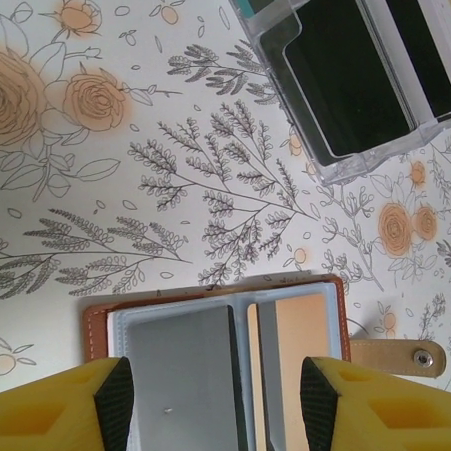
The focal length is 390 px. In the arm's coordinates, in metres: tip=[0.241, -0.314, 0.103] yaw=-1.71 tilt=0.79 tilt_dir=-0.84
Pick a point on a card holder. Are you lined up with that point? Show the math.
Card holder: at (93, 322)
Going straight down, the gripper lands at: (111, 337)
Gap right in the picture ~ -0.007 m
Gap up in the picture ~ 0.006 m
Picture right, in the arm's axes = (cos(yaw), sin(yaw)) = (cos(-1.71), sin(-1.71)) = (-0.139, -0.990)
Picture up, in the arm's axes = (-sin(yaw), cos(yaw)) = (0.990, -0.139)
Move = gap right * picture right + gap up * picture up = -0.007 * (-0.139, -0.990) + 0.006 * (0.990, -0.139) = (0.007, 0.006) m
Target = tip + move = (0.241, -0.314) + (0.007, 0.006) = (0.248, -0.308) m
Distance to move = sqrt(0.007**2 + 0.006**2) = 0.009 m
Lined up (within 0.02 m)? 0.009 < 0.02, so yes
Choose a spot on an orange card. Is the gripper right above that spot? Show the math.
Orange card: at (312, 342)
Going straight down, the gripper lands at: (111, 337)
Gap right in the picture ~ 0.111 m
Gap up in the picture ~ -0.012 m
Picture right, in the arm's axes = (cos(yaw), sin(yaw)) = (cos(-1.71), sin(-1.71)) = (-0.139, -0.990)
Picture up, in the arm's axes = (-sin(yaw), cos(yaw)) = (0.990, -0.139)
Move = gap right * picture right + gap up * picture up = 0.111 * (-0.139, -0.990) + (-0.012) * (0.990, -0.139) = (-0.027, -0.108) m
Target = tip + move = (0.241, -0.314) + (-0.027, -0.108) = (0.214, -0.422) m
Distance to move = sqrt((-0.027)**2 + (-0.108)**2) = 0.111 m
Lined up (within 0.02 m)? 0.111 >= 0.02, so no
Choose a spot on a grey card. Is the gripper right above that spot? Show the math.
Grey card: at (181, 376)
Going straight down, the gripper lands at: (111, 337)
Gap right in the picture ~ 0.031 m
Gap up in the picture ~ -0.019 m
Picture right, in the arm's axes = (cos(yaw), sin(yaw)) = (cos(-1.71), sin(-1.71)) = (-0.139, -0.990)
Picture up, in the arm's axes = (-sin(yaw), cos(yaw)) = (0.990, -0.139)
Move = gap right * picture right + gap up * picture up = 0.031 * (-0.139, -0.990) + (-0.019) * (0.990, -0.139) = (-0.023, -0.028) m
Target = tip + move = (0.241, -0.314) + (-0.023, -0.028) = (0.218, -0.342) m
Distance to move = sqrt((-0.023)**2 + (-0.028)**2) = 0.036 m
Lined up (within 0.02 m)? 0.036 >= 0.02, so no
